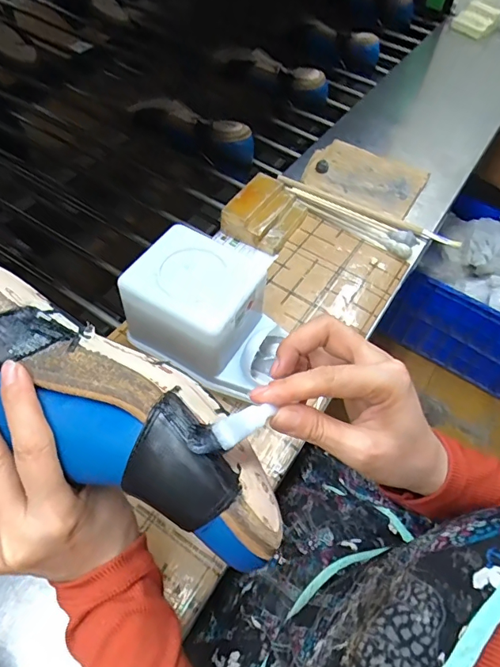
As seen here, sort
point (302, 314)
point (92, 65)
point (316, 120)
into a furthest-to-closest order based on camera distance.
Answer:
point (92, 65)
point (316, 120)
point (302, 314)

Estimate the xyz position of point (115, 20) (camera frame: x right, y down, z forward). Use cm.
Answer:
(-29.9, -69.1, 98.9)

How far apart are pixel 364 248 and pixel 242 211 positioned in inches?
6.70

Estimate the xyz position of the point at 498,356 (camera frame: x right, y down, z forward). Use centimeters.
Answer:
(71.7, 6.5, 129.0)

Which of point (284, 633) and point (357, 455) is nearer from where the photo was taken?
point (357, 455)

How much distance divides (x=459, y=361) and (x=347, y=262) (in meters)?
0.988

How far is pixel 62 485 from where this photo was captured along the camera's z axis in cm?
22.0

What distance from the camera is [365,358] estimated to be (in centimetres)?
26.4

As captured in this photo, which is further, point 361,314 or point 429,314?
point 429,314

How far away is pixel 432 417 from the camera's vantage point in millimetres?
1370

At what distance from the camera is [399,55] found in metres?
1.046

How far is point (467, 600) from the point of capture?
19.0 centimetres

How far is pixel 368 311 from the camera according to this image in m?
0.533

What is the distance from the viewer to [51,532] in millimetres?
216

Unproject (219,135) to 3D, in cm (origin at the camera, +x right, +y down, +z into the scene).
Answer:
(-4.8, -31.4, 70.7)

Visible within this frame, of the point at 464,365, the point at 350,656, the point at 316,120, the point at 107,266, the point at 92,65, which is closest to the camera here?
the point at 350,656

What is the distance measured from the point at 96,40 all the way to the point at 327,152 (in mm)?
665

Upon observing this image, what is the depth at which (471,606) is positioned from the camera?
18.8 centimetres

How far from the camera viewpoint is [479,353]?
1.325 metres

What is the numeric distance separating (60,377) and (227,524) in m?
0.109

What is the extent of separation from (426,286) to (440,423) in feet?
1.401

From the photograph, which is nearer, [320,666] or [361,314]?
[320,666]

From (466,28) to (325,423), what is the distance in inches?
45.29
